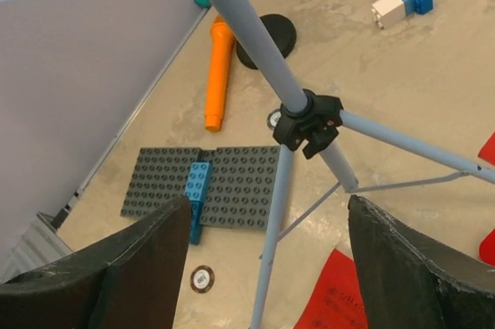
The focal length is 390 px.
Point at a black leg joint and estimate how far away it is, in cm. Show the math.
Pixel: (309, 126)
Edge pixels: (281, 116), (338, 132)
Size in the image = sqrt((338 - 281)^2 + (132 - 116)^2) = 59 px
Physical size ≈ 4.8 cm
Depth = focal length * physical size / size in the image = 390 * 4.8 / 59 = 31.7 cm
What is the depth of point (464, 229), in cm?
46.0
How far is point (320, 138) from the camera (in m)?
0.315
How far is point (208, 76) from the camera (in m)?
0.694
